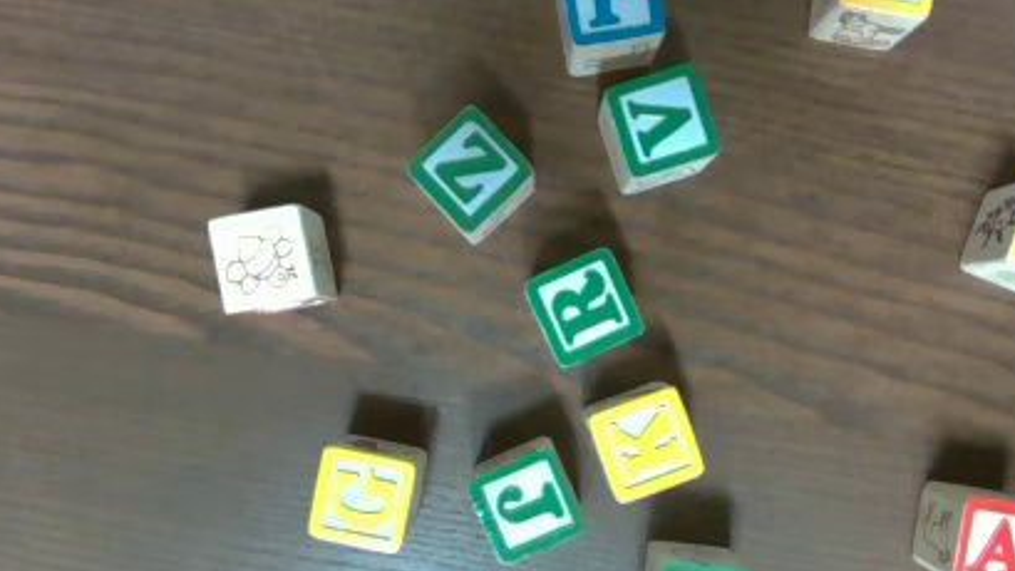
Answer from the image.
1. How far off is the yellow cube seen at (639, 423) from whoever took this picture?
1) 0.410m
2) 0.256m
2) 0.256m
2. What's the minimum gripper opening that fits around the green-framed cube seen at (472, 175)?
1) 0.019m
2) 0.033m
2) 0.033m
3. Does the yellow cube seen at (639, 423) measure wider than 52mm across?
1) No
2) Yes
1) No
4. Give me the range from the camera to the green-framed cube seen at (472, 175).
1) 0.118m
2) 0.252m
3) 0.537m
2) 0.252m
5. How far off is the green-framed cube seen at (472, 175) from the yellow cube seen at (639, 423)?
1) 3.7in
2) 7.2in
1) 3.7in
